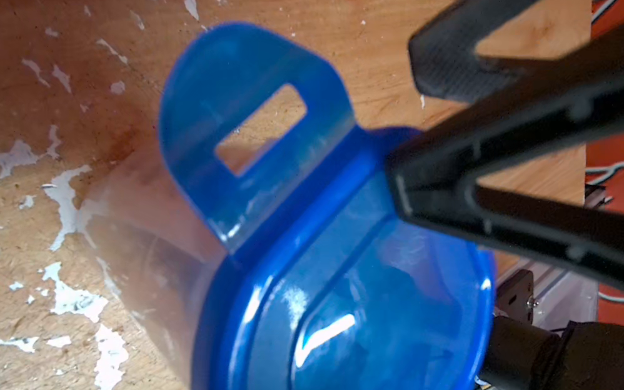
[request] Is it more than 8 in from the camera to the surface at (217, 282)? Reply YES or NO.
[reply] NO.
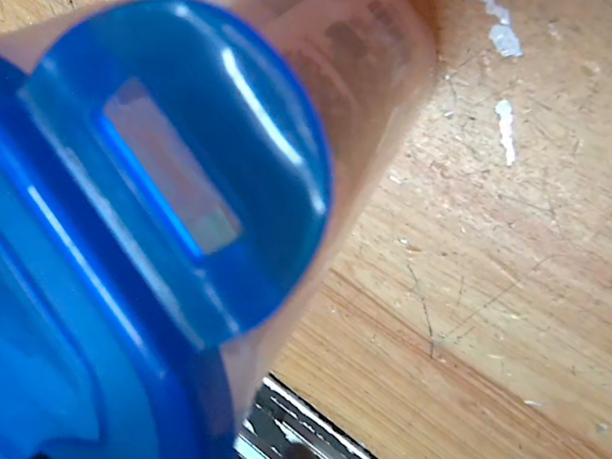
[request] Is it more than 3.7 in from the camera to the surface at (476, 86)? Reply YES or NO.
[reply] YES.
